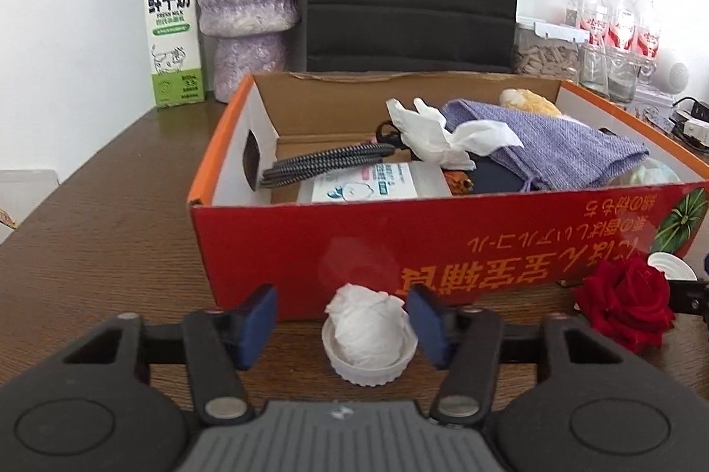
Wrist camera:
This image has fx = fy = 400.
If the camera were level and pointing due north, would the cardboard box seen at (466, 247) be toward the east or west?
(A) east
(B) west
A
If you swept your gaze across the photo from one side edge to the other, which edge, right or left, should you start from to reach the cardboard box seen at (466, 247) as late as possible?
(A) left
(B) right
A
